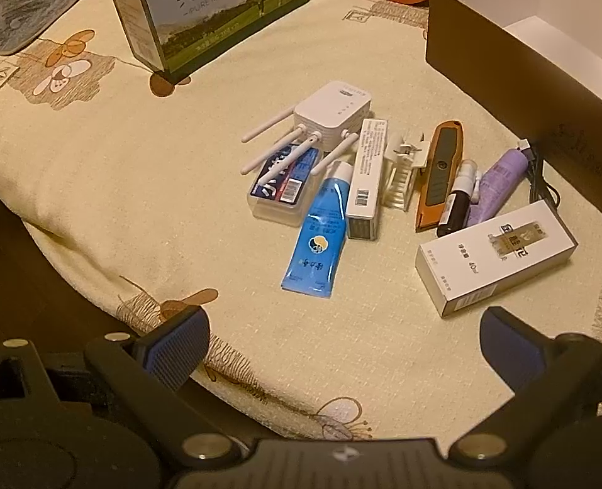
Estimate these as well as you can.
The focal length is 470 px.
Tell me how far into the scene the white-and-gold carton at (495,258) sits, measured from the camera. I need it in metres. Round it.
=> 0.39 metres
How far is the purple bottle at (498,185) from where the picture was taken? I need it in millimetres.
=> 446 millimetres
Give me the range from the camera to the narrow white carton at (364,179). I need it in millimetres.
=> 445 millimetres
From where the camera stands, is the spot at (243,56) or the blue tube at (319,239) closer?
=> the blue tube at (319,239)
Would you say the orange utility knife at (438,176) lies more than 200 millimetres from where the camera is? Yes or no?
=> yes
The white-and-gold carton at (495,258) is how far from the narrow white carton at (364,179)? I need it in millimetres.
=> 145 millimetres
